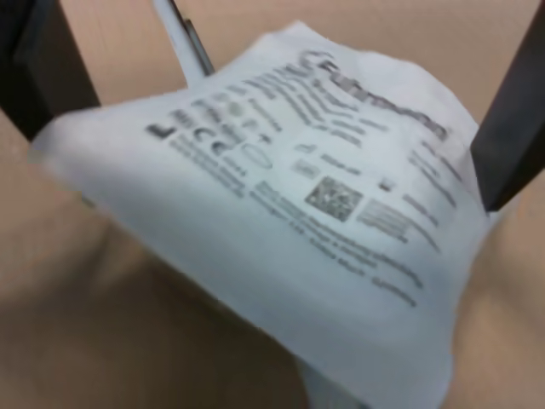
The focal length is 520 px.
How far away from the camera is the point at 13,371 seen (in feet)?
0.317

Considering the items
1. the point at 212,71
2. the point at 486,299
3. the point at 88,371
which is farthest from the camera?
the point at 212,71

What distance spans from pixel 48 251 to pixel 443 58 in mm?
148

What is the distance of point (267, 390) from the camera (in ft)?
0.331

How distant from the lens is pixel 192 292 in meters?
0.113

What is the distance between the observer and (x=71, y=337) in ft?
0.336

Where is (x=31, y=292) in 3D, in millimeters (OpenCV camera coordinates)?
(-49, 18, 108)

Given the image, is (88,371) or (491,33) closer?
(88,371)

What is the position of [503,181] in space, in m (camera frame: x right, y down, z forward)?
(0.047, -0.004, 0.108)

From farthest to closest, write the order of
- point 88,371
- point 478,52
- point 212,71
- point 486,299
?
point 478,52 → point 212,71 → point 486,299 → point 88,371

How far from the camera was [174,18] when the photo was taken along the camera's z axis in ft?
0.614

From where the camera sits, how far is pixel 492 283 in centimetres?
12.5

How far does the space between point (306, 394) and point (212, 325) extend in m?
0.023

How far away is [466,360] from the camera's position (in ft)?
0.362

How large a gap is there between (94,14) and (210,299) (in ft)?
0.389

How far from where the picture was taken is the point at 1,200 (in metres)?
0.122

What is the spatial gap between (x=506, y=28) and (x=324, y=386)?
0.573 feet

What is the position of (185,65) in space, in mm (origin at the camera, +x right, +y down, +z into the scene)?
(-29, -44, 169)

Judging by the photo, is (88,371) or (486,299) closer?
(88,371)

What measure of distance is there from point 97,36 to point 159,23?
2.2cm

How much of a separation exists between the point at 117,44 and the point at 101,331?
10.2 cm

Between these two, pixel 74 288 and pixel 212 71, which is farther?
pixel 212 71

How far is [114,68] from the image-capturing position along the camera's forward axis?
16.2 centimetres
